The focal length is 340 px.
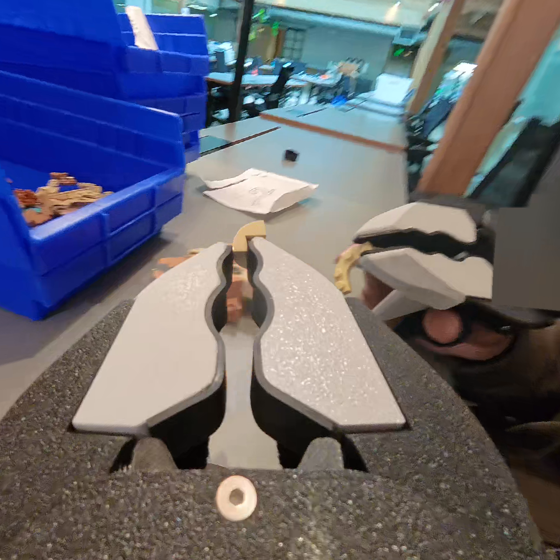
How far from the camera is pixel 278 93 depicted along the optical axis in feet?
13.638

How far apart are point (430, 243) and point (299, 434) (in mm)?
169

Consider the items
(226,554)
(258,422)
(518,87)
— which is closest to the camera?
(226,554)

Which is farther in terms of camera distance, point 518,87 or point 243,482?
point 518,87

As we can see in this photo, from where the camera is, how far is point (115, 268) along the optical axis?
30.7cm

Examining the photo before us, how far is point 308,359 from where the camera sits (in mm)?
79

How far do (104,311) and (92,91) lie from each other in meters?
0.258

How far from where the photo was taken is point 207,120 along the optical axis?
3988mm

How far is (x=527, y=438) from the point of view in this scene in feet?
0.849

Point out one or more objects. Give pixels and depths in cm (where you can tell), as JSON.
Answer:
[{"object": "small tan quarter-round brick", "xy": [250, 232]}, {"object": "grey table", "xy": [338, 180], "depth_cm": 100.7}]

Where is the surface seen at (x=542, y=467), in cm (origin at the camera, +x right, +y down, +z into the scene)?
(16.3, 11.7, 23.9)

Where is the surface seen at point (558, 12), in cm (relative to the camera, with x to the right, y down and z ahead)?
(95.1, -93.4, 126.2)

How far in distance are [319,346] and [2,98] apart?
48.2cm

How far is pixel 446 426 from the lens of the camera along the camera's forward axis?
0.225 feet

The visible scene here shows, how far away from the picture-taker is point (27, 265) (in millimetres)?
190

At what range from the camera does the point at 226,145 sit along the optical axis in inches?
43.59

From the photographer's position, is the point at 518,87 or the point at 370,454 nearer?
the point at 370,454

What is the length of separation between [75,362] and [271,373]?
4.4 cm
